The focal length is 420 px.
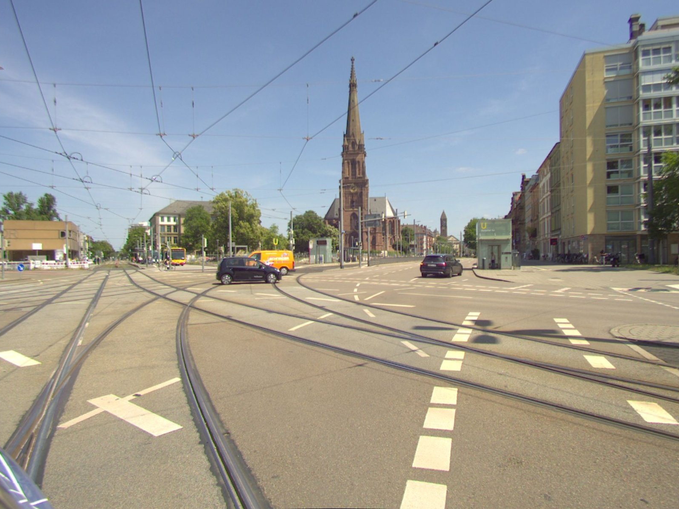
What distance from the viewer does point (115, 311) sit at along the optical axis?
11590mm

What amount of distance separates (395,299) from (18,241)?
252 feet

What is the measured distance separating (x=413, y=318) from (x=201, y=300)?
309 inches

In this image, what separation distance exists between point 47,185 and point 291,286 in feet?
52.7

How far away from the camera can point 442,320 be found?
9179 mm

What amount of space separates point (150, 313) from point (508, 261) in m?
32.0

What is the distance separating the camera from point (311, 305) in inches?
481

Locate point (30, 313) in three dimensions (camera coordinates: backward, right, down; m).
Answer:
(-11.64, -8.46, 1.56)

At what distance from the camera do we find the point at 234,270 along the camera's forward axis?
22691mm

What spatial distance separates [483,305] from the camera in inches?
437

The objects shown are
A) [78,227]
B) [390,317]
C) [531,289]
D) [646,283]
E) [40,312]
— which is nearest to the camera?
[390,317]

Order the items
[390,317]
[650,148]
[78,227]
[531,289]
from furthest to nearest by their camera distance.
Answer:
[78,227], [650,148], [531,289], [390,317]

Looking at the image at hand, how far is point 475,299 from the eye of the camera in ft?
41.2

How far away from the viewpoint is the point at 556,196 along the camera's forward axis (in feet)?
211

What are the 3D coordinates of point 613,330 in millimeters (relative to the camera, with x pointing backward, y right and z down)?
(-7375, 4787, 1284)

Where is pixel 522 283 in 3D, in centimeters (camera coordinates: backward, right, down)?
(-2027, 877, 135)

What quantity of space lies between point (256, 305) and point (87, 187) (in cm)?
1784

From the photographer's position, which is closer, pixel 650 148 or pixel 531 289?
pixel 531 289

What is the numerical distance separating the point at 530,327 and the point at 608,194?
4564 cm

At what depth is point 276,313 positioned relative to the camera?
10.6m

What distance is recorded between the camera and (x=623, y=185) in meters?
45.0

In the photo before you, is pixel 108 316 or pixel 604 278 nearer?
pixel 108 316

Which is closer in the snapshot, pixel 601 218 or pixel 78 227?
pixel 601 218
